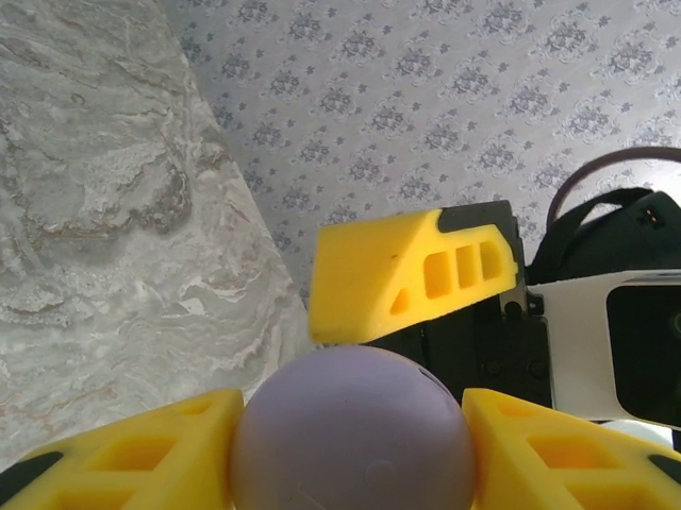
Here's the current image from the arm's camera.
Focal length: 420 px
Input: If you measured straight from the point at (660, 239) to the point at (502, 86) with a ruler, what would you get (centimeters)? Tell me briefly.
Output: Around 45.6cm, point to point.
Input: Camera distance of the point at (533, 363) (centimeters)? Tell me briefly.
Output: Depth: 14.3cm.
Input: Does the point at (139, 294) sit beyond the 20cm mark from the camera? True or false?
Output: True
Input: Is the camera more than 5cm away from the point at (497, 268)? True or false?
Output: True
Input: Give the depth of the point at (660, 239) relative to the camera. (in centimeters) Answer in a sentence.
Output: That's 17.8cm.
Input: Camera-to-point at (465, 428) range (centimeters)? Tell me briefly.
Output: Looks like 7.8cm.
